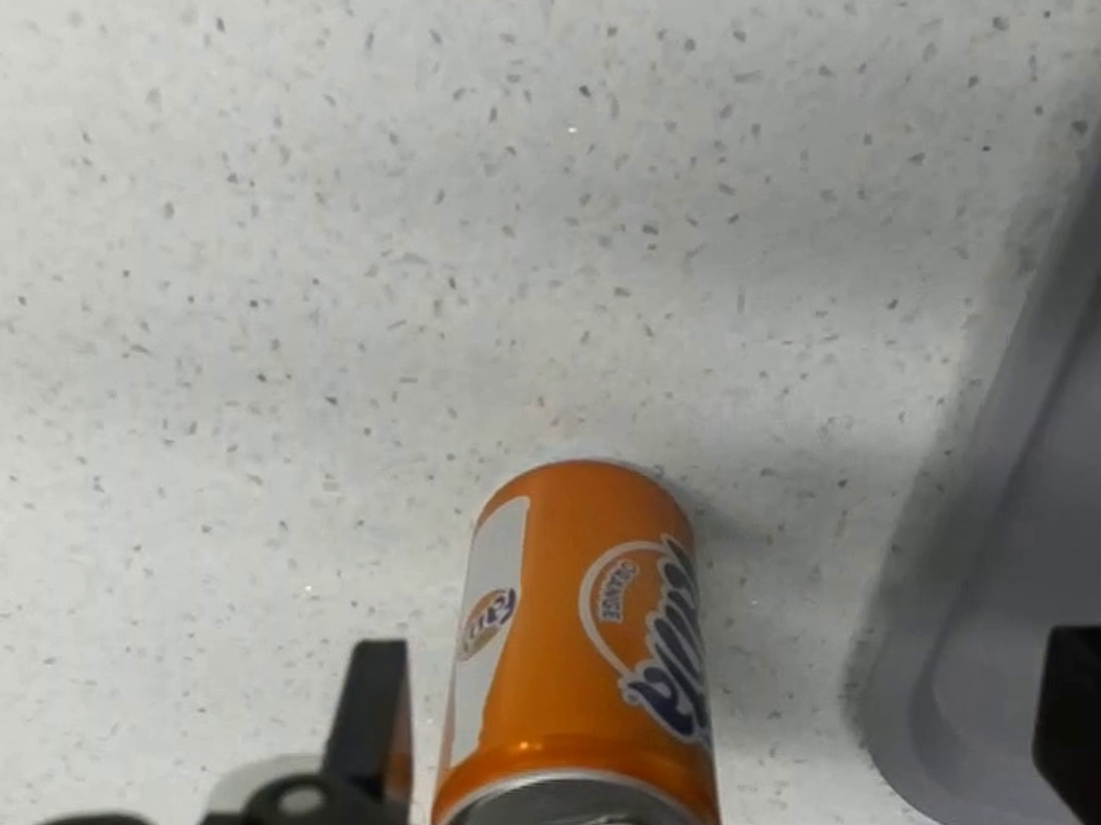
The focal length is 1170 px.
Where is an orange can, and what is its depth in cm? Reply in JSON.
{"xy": [577, 758], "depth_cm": 21.0}
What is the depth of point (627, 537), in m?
0.26
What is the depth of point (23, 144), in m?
0.25
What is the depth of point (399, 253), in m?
0.26
